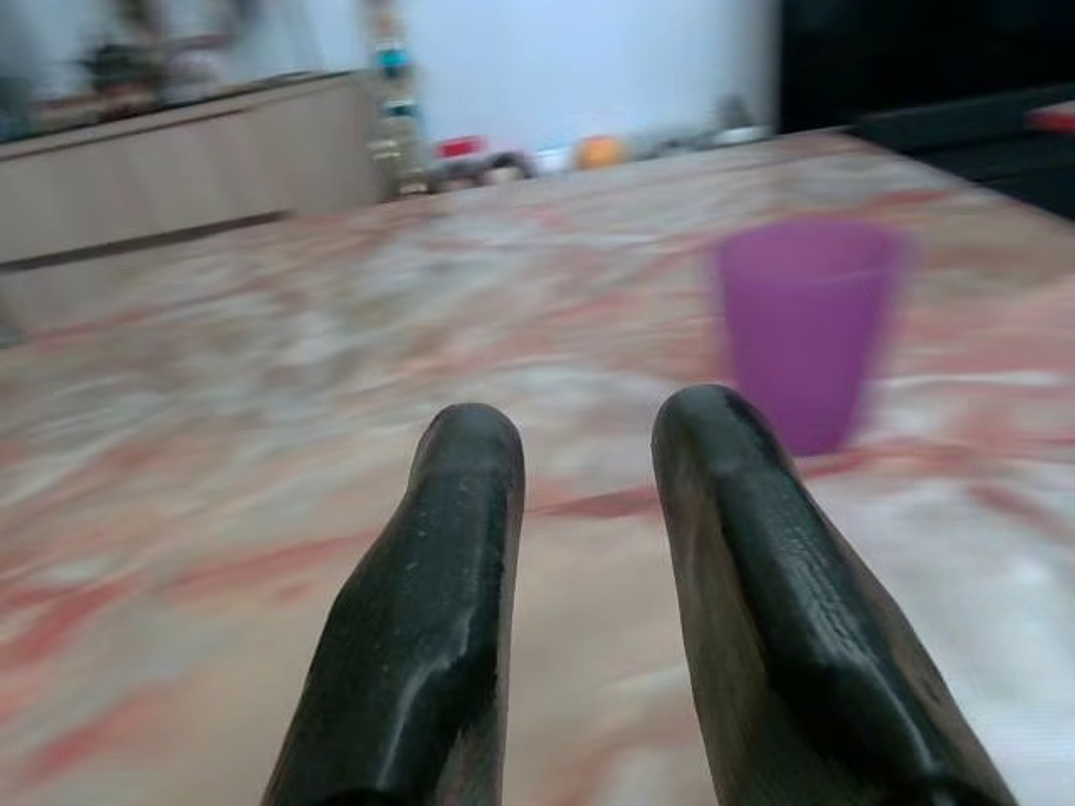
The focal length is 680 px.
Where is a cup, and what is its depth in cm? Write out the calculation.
Location: (807, 336)
Edge pixels: (724, 324), (882, 346)
Apparent size = √((882 - 724)² + (346 - 324)²) = 160 px
True size ≈ 5.6 cm
Depth = focal length · true size / apparent size = 680 · 5.6 / 160 = 23.8 cm
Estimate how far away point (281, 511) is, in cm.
29.8
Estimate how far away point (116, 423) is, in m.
0.417
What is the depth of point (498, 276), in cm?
54.7
